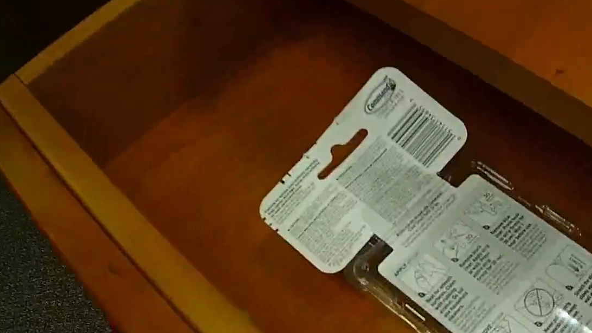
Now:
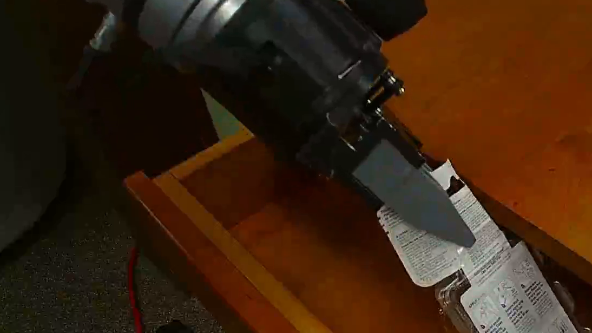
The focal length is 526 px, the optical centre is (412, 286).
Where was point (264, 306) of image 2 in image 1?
[140, 282]
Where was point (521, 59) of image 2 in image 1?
out of view
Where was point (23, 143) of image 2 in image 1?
out of view
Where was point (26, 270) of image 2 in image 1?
out of view
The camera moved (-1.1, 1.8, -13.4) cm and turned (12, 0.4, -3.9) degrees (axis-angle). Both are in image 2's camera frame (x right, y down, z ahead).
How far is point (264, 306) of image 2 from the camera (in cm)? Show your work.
Same point in image 1: (140, 282)
Lens distortion: too large to triangulate
Depth ≈ 31.1 cm
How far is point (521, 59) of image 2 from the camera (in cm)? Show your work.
Same point in image 1: out of view, so can't triangulate
Depth ≈ 42.3 cm
